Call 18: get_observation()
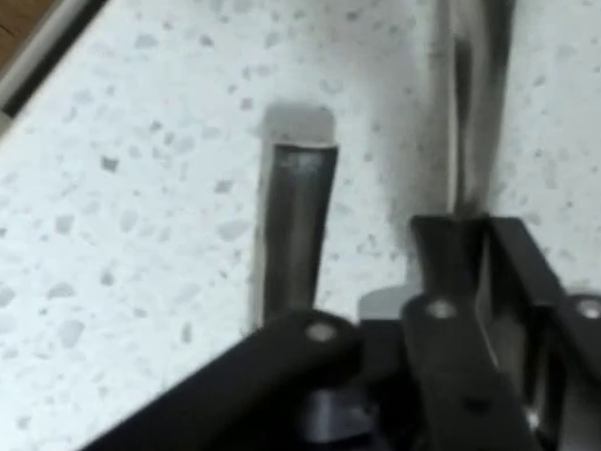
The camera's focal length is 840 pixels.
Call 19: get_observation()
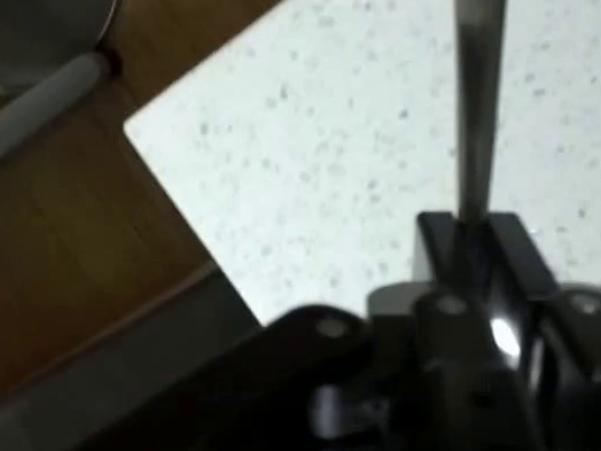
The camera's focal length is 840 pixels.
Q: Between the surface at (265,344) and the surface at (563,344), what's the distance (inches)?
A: The surface at (563,344) lies at a distance from the surface at (265,344) of about 1.7 inches.
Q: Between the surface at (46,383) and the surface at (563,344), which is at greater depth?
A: As for the surface at (46,383) and the surface at (563,344), the farther away is the surface at (46,383).
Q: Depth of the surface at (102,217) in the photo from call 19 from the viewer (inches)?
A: The estimated depth of the surface at (102,217) in the photo from call 19 from the camera is 54.9 inches.
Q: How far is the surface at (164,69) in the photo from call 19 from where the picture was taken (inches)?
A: The camera is separated from the surface at (164,69) in the photo from call 19 by 50.7 inches.
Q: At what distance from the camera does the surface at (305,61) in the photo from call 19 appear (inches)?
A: The surface at (305,61) in the photo from call 19 is at a depth of 10.4 inches.
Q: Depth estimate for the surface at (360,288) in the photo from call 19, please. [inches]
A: Relative to the camera, the surface at (360,288) in the photo from call 19 sits at a depth of 11.2 inches.
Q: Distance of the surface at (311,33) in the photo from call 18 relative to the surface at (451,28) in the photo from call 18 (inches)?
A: A straight line from the surface at (451,28) in the photo from call 18 to the surface at (311,33) in the photo from call 18 would be 1.1 inches long.
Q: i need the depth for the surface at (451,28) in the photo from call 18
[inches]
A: Relative to the camera, the surface at (451,28) in the photo from call 18 sits at a depth of 6.3 inches.
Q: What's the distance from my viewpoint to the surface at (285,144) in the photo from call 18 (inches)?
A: As far as I can tell, the surface at (285,144) in the photo from call 18 is 6.4 inches from the camera.
